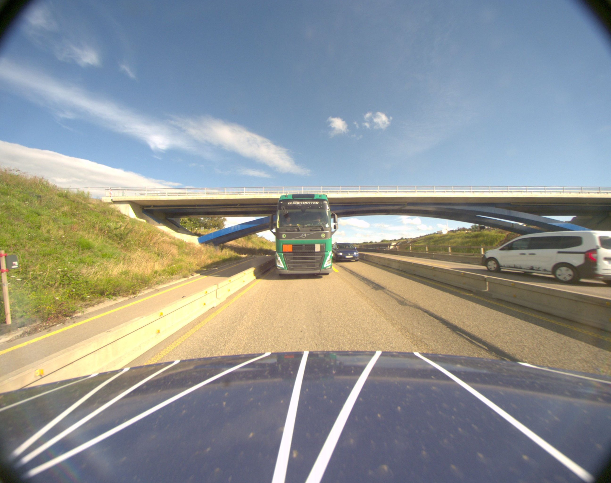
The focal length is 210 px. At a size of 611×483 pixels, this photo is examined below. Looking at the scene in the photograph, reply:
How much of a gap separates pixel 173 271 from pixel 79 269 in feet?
11.1

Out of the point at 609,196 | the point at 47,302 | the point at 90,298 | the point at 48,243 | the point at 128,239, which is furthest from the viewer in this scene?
the point at 609,196

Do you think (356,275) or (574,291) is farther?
(356,275)

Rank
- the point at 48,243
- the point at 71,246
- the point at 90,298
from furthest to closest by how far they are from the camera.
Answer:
the point at 71,246, the point at 48,243, the point at 90,298

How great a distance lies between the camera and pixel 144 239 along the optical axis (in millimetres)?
14642

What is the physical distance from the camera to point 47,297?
548 centimetres

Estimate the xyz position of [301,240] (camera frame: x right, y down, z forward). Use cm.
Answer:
(-22, -16, 919)

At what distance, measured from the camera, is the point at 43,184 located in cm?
1368

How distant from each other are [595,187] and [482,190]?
15125 millimetres

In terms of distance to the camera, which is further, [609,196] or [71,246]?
[609,196]

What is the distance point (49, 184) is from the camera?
1386 cm

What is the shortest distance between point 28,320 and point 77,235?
8873 millimetres

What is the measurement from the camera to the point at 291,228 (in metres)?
9.21

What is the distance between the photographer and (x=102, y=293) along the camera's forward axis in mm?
6135

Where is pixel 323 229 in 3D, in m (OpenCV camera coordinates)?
(0.74, -0.65, 9.49)

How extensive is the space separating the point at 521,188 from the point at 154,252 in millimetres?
41846

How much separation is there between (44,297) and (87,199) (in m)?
15.5

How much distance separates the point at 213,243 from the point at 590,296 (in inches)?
1435

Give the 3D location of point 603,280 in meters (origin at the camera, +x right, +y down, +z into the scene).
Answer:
(8.63, 1.06, 6.24)

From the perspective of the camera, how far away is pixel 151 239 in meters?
15.8

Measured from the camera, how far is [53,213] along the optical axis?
11.7 metres

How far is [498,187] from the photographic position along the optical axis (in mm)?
28400

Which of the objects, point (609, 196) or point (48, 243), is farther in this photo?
point (609, 196)
